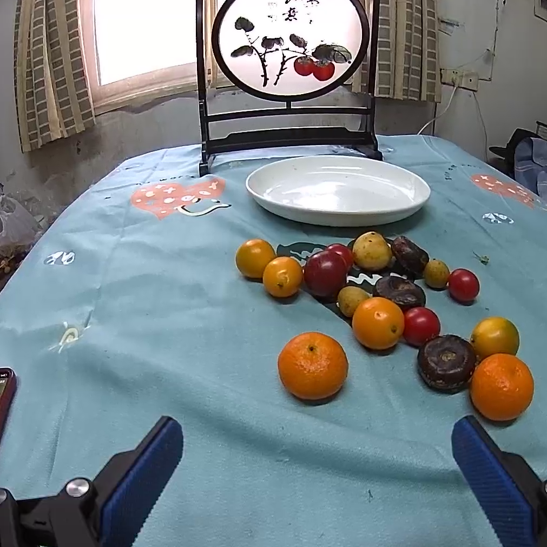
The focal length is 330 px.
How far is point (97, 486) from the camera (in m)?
0.063
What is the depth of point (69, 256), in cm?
33.8
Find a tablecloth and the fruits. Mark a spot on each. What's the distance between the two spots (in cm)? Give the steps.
Tablecloth: pixel (185, 315), depth ≈ 27.2 cm
Fruits: pixel (375, 305), depth ≈ 23.4 cm
Difference across the image ≈ 15.5 cm
Depth difference = 27.2 − 23.4 = 3.8 cm
Total distance = √(difference across the image² + depth difference²) = √(15.5² + 3.8²) = 16.0 cm
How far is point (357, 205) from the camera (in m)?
0.425
